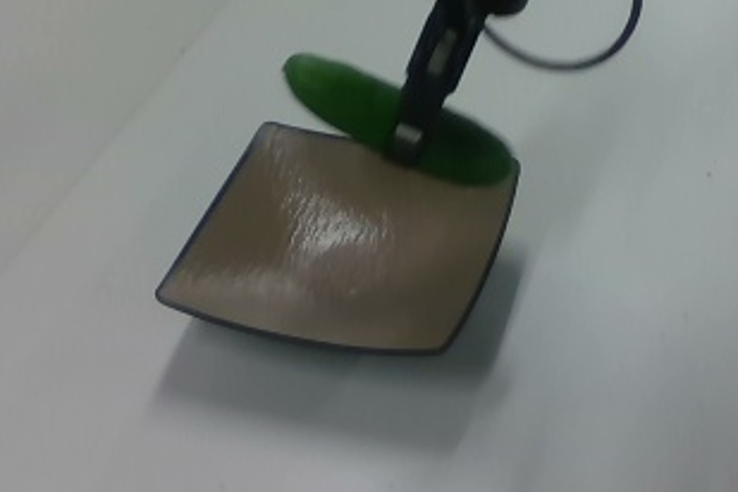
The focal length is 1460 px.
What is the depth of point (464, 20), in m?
0.888
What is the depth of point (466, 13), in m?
0.885
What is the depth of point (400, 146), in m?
0.949
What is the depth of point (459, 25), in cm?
88.9
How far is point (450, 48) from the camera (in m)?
0.897
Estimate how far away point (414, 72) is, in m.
0.881
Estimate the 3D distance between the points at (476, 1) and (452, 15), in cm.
1.8
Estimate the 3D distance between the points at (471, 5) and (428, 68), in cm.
4.6
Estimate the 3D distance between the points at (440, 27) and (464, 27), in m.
0.015
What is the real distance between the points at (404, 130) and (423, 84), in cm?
6.3
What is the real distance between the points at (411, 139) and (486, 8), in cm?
10.8
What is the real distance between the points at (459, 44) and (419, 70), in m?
0.033
